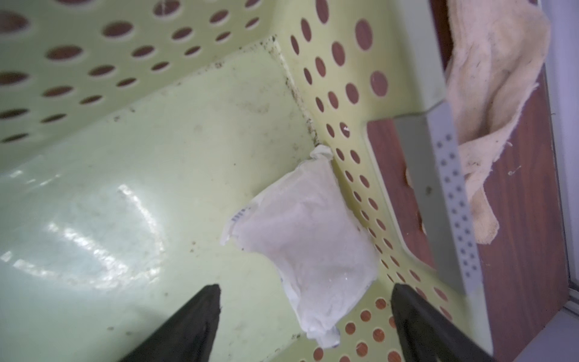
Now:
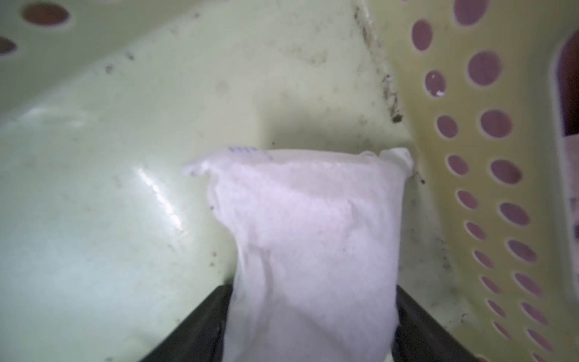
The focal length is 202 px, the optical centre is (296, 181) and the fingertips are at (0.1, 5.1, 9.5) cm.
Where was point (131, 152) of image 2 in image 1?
[134, 174]
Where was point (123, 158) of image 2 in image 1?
[127, 179]
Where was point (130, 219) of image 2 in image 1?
[129, 222]
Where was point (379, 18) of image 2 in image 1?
[300, 86]
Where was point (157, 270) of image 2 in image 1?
[150, 257]
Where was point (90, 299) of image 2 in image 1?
[96, 283]
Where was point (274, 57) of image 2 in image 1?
[233, 109]
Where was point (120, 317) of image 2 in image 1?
[119, 294]
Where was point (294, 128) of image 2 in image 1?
[250, 154]
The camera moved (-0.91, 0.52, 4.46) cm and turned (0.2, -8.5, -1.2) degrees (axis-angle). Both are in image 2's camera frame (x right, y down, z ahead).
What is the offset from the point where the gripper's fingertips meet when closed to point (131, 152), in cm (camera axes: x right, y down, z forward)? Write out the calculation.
Same point in image 1: (134, 174)
Lens distortion: small
Corrected for the turn = (134, 174) rotated by (-0.2, 8.5, 1.2) degrees = (178, 173)
Disparity in x = 178 − 131 = 47 px
Pixels from centre = 178 − 296 = -118 px
Depth = (focal length × move right − pixels from centre × move ahead) / disparity = (202 × (-0.91) − (-118) × 4.46) / 47 = (-183.82 − (-526.28)) / 47 = 342.46 / 47 = 7.3 cm
Right of the camera = (x − centre x) × depth / focal length = (131 − 296) × 7.3 / 202 = -6.0 cm
Down from the camera = (y − centre y) × depth / focal length = (152 − 181) × 7.3 / 202 = -1.0 cm
Offset = (right, down, depth) − fingertips = (-6.0, -1.0, 7.3) − (0.1, 5.1, 9.5) = (-6.1, -6.1, -2.2) cm
Between the fingers? no
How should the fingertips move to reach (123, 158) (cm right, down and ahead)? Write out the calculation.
Same point in image 1: (127, 179)
Lens distortion: small
Corrected for the turn = (127, 179) rotated by (-0.2, 8.5, 1.2) degrees = (173, 177)
Disparity in x = 173 − 123 = 50 px
Pixels from centre = 173 − 296 = -123 px
Depth = (focal length × move right − pixels from centre × move ahead) / disparity = (202 × (-0.91) − (-123) × 4.46) / 50 = (-183.82 − (-548.58)) / 50 = 364.76 / 50 = 7.3 cm
Right of the camera = (x − centre x) × depth / focal length = (123 − 296) × 7.3 / 202 = -6.3 cm
Down from the camera = (y − centre y) × depth / focal length = (158 − 181) × 7.3 / 202 = -0.8 cm
Offset = (right, down, depth) − fingertips = (-6.3, -0.8, 7.3) − (0.1, 5.1, 9.5) = (-6.4, -5.9, -2.2) cm
Between the fingers? no
